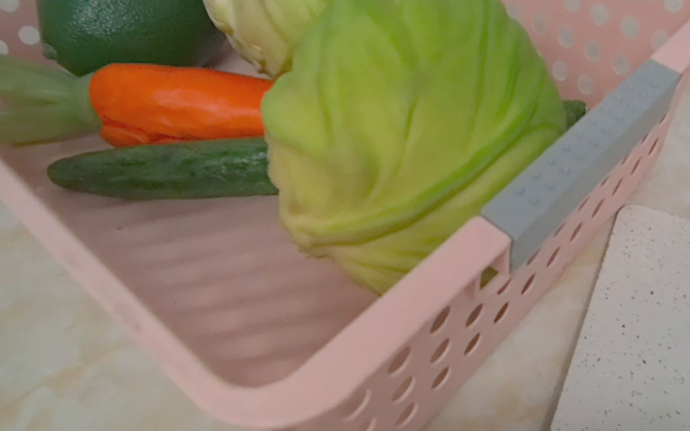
real distance the pink basket @ (312,391) to the spot at (255,185): 14 cm
lens-to-spot at (407,423) distance: 15 cm
far object the pink basket @ (312,391) vs the spot at (77,102): the spot at (77,102)
